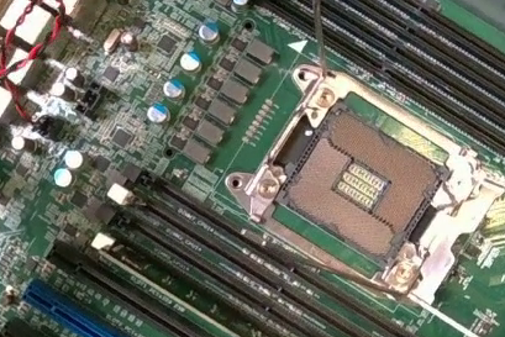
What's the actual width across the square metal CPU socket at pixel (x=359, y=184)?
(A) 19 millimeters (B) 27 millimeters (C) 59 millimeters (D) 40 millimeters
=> C
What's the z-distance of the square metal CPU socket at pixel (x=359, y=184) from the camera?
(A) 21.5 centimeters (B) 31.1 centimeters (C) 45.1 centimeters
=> A
